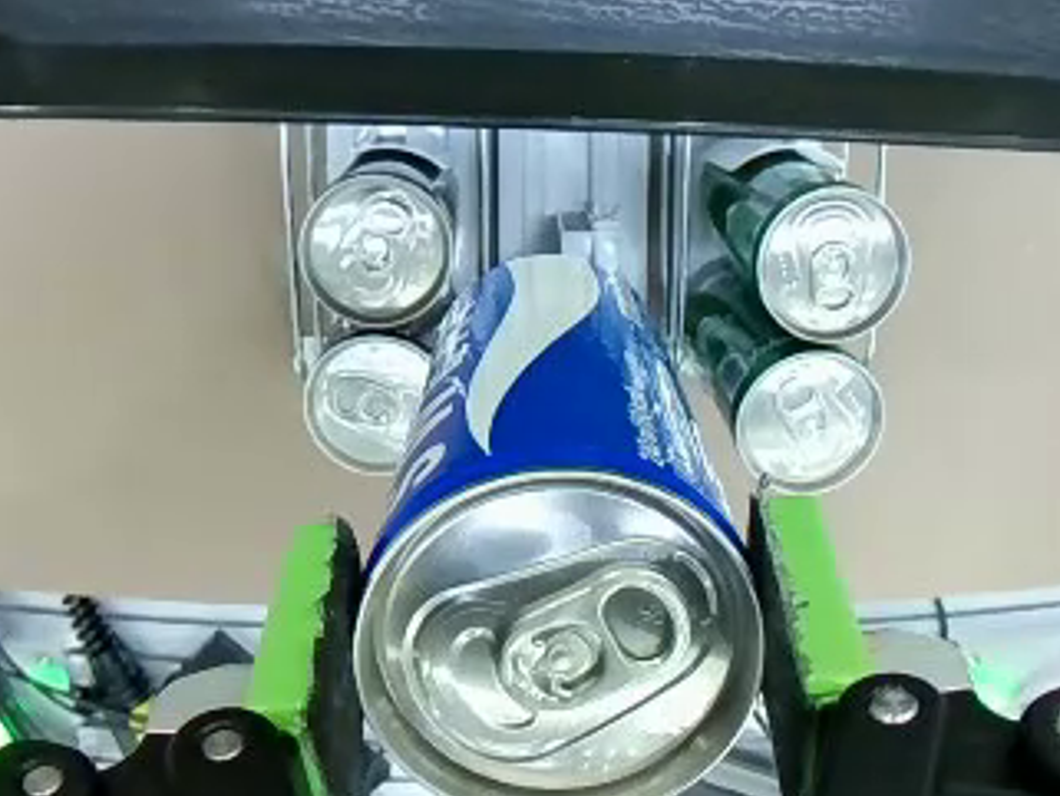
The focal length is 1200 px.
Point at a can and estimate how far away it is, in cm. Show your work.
Location: (820, 249)
Endpoints: (750, 272), (870, 195)
Span in the image = sqrt((870 - 750)**2 + (272 - 195)**2) = 143 px
True span ~ 4.7 cm
Distance from the camera = focal length * true span / span in the image = 1200 * 4.7 / 143 = 39.4 cm
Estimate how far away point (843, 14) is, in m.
0.309
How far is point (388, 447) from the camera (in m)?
0.408
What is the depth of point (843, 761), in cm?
9.4
